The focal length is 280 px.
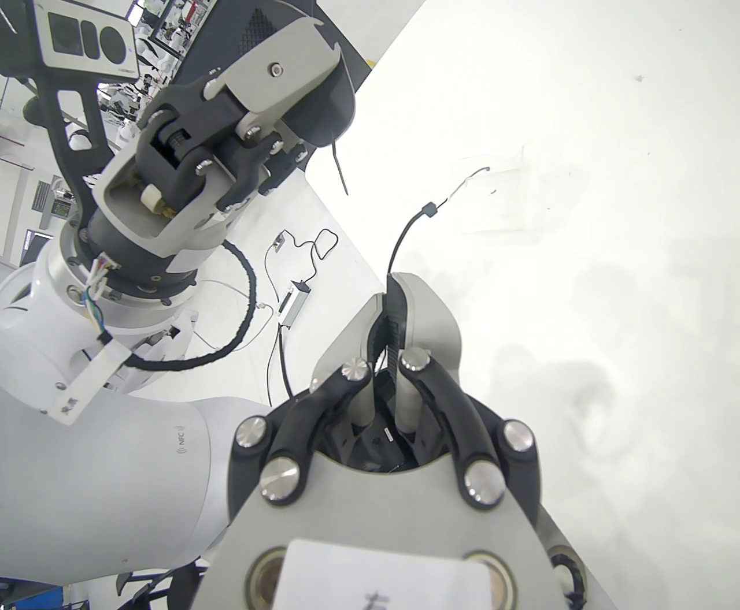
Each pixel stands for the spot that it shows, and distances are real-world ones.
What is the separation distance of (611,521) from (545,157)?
39.3 cm

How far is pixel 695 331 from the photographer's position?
0.23 m

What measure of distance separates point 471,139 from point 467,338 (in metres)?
0.30

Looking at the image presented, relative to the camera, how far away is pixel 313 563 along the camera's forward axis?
47mm

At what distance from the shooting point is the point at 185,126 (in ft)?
0.30

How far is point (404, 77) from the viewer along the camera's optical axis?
550 mm

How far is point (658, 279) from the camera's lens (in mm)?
259

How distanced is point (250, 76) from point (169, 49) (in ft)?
11.21

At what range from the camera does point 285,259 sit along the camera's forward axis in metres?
1.86

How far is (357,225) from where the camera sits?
51.9 centimetres

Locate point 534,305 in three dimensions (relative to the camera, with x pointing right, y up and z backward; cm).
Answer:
(17.1, -1.5, -31.6)

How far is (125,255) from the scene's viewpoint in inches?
4.86

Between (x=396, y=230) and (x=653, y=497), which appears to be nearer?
(x=653, y=497)

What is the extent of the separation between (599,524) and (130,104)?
2762 mm

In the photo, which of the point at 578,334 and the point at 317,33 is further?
the point at 578,334

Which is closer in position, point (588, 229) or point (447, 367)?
point (447, 367)

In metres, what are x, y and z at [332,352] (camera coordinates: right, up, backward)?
(-0.017, -0.021, -0.093)

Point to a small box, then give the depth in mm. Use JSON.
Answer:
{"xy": [291, 294], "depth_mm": 1579}
